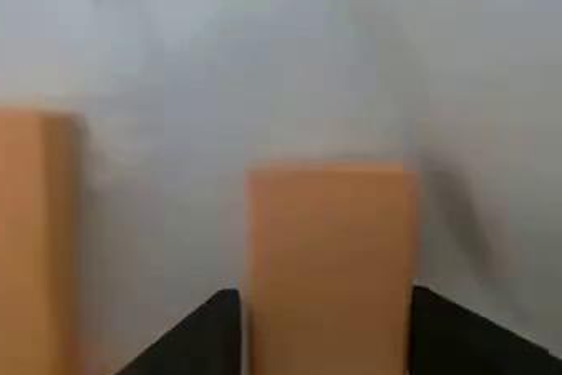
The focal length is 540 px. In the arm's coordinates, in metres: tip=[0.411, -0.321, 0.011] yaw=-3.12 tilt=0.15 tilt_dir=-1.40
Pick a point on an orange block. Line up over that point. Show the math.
Orange block: at (329, 314)
Where the gripper would land: (321, 321)
Gap right in the image ≈ 0.001 m
Gap up in the image ≈ 0.004 m
Image right, in the arm's axes = (cos(yaw), sin(yaw)) = (cos(-3.12), sin(-3.12)) = (-1.000, -0.022)
Image up, in the arm's axes = (-sin(yaw), cos(yaw)) = (0.022, -1.000)
Move = gap right × image right + gap up × image up = 0.001 × (-1.000, -0.022) + 0.004 × (0.022, -1.000) = (-0.001, -0.004) m
Target = tip + move = (0.411, -0.321) + (-0.001, -0.004) = (0.410, -0.325) m
Length of the move = √((-0.001)² + (-0.004)²) = 0.004 m
Lined up before the move (within 0.02 m)? 0.004 < 0.02, so yes
